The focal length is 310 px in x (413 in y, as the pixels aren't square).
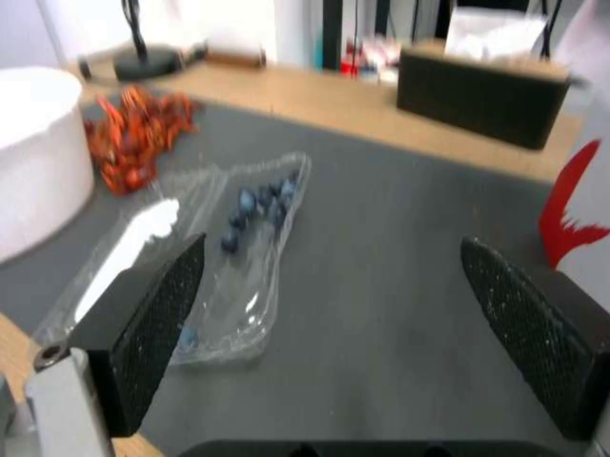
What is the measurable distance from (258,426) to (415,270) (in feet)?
0.58

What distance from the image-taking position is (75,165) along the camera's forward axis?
34.5 centimetres

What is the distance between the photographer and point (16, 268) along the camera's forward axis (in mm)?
304

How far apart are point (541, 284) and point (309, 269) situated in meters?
0.22

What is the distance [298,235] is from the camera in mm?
329

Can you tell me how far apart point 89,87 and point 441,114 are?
67.9cm

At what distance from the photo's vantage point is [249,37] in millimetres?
687

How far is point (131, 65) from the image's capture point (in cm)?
64.6

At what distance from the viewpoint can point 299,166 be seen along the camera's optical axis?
0.42 m

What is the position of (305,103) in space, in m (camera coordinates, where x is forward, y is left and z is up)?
(0.552, 0.002, 0.174)

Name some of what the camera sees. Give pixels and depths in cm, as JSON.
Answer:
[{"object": "container", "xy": [254, 268], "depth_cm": 30.0}]

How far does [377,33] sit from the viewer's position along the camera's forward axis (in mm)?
1197

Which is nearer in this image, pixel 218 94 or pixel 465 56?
pixel 465 56

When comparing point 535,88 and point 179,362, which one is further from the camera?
point 535,88

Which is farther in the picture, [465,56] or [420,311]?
[465,56]

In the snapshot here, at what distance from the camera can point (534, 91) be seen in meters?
0.41

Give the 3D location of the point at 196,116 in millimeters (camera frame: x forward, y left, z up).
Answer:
(522, 187, 149)

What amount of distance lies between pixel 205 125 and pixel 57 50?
2.998 ft
